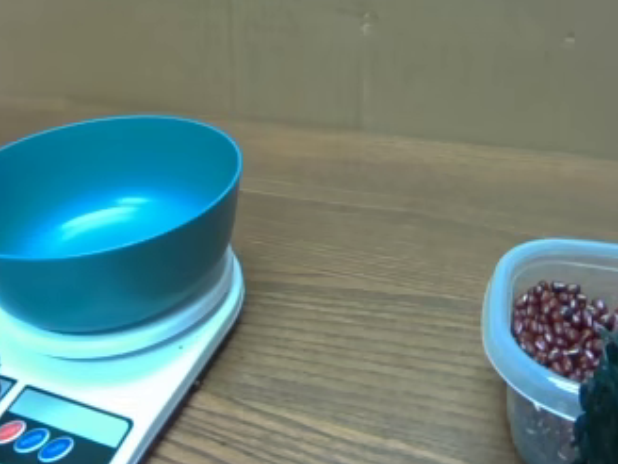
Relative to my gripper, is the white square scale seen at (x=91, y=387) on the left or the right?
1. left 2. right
1
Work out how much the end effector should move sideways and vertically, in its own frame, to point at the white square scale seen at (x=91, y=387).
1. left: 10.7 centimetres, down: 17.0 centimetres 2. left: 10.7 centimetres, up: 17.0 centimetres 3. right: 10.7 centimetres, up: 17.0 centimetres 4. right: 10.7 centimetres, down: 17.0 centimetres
1
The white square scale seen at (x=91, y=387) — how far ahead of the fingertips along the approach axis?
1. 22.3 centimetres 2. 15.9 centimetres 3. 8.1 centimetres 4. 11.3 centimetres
2
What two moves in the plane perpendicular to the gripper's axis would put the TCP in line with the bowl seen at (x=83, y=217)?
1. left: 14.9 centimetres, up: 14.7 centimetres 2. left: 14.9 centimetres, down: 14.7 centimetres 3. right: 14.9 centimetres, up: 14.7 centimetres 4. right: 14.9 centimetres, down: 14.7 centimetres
2
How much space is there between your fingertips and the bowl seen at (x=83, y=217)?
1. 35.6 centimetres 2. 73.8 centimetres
1
